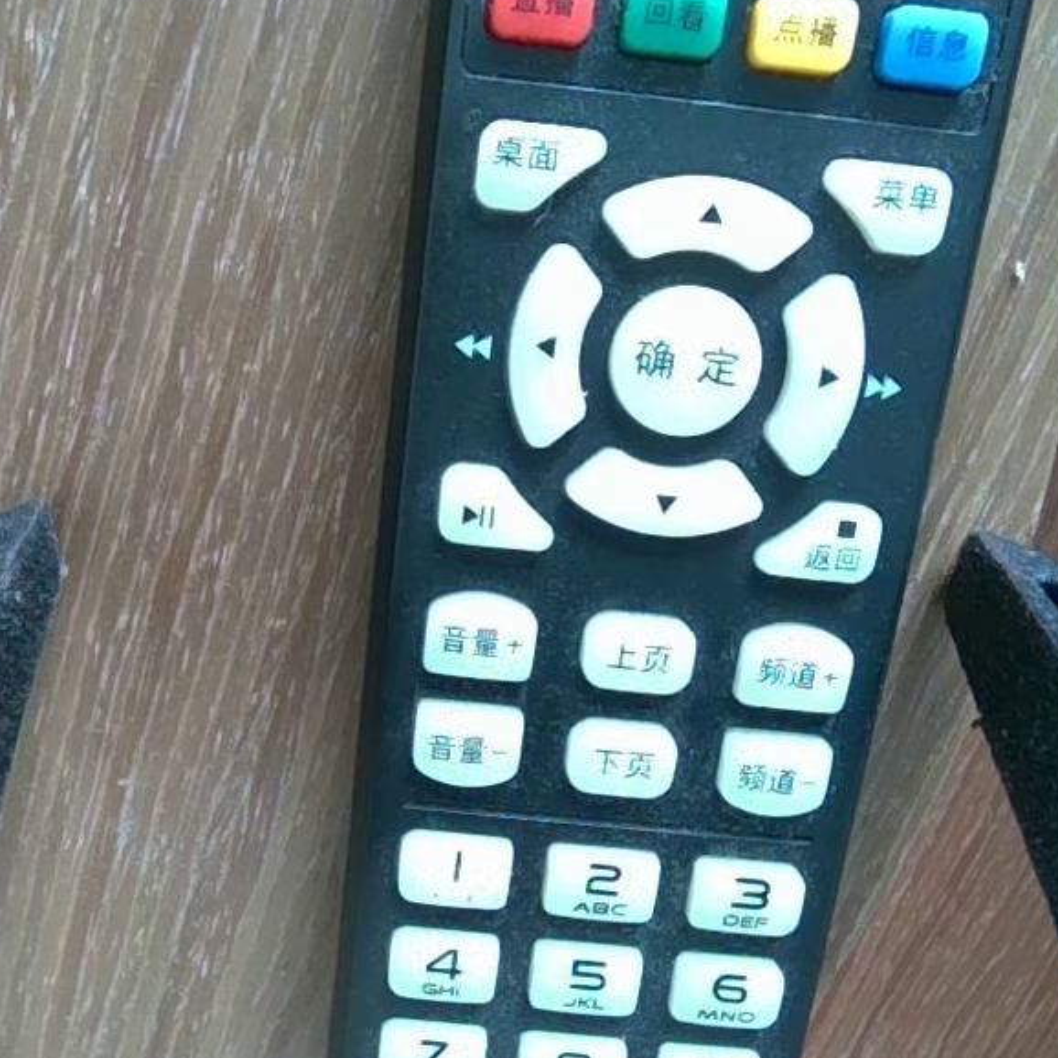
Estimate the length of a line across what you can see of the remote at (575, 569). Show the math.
Real size ≈ 4.9 cm
Opposite edges: (379, 550), (899, 601)
Size in pixels = sqrt((899 - 379)^2 + (601 - 550)^2) = 522 px
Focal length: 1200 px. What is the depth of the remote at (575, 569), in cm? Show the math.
Depth = focal length * real size / size in pixels = 1200 * 4.9 / 522 = 11.3 cm
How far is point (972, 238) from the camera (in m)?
0.107
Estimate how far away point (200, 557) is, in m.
0.134
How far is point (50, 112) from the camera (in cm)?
11.8
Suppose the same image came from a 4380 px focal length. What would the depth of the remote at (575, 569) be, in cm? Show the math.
Depth = focal length * real size / size in pixels = 4380 * 4.9 / 522 = 41.1 cm
